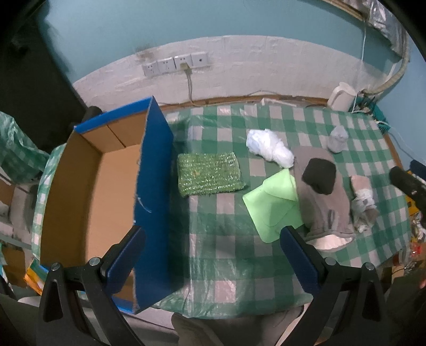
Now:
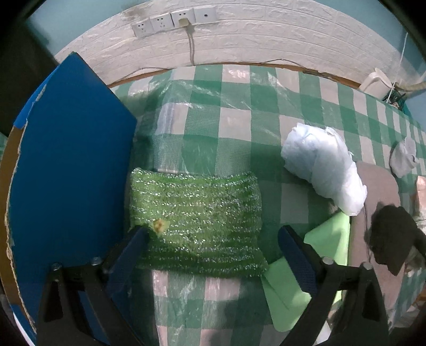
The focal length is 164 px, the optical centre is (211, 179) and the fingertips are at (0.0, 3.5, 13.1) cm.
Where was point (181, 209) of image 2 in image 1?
[203, 165]
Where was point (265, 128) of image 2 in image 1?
[239, 136]
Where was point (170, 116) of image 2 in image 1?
[194, 132]
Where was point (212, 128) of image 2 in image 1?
[214, 136]
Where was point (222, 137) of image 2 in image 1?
[219, 140]
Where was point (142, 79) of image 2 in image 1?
[172, 113]
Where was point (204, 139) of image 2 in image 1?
[211, 141]
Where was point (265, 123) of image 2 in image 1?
[239, 133]
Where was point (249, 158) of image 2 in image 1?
[232, 148]
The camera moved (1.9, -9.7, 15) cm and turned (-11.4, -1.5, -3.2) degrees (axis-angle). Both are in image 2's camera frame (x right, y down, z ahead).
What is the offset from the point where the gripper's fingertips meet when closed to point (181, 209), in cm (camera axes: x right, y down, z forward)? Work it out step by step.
Match in image 1: (203, 165)
Lens distortion: small
With the camera's turn undone = (203, 165) rotated by (11.4, 1.5, 3.2) degrees = (209, 131)
Shift in y = 131 - 209 = -78 px
Pixels from centre = 131 - 179 = -48 px
Depth = (focal length * move down - pixels from centre * move ahead) / shift = (164 * (-9.7) - (-48) * 15) / (-78) = (-1590.8 - (-720)) / (-78) = -870.8 / (-78) = 11.2 cm
Right of the camera: about -2.2 cm
Down from the camera: about 2.1 cm
Offset = (right, down, depth) - fingertips = (-2.2, 2.1, 11.2) - (0.0, 3.5, 13.1) = (-2.2, -1.4, -1.9) cm
Between the fingers? no
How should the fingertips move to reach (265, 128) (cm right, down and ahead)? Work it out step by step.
Match in image 1: (239, 136)
Lens distortion: small
With the camera's turn undone = (239, 136) rotated by (11.4, 1.5, 3.2) degrees = (249, 100)
Shift in y = 100 - 128 = -28 px
Pixels from centre = 100 - 179 = -79 px
Depth = (focal length * move down - pixels from centre * move ahead) / shift = (164 * (-9.7) - (-79) * 15) / (-28) = (-1590.8 - (-1185)) / (-28) = -405.8 / (-28) = 14.5 cm
Right of the camera: about 5.2 cm
Down from the camera: about -4.9 cm
Offset = (right, down, depth) - fingertips = (5.2, -4.9, 14.5) - (0.0, 3.5, 13.1) = (5.2, -8.4, 1.4) cm
Between the fingers? no
